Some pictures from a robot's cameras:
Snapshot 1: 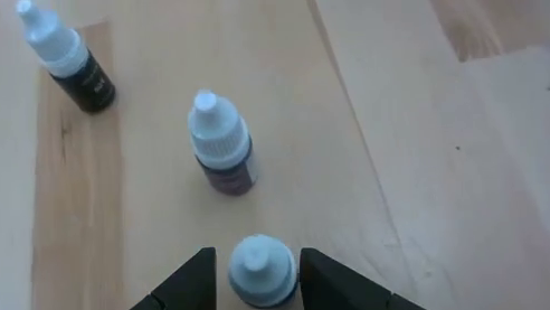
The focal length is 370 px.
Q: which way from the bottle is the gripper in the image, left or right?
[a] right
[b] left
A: a
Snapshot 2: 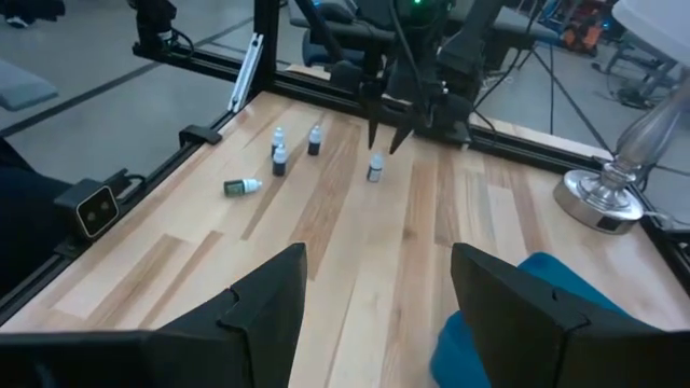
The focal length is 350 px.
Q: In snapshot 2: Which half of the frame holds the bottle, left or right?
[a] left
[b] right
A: a
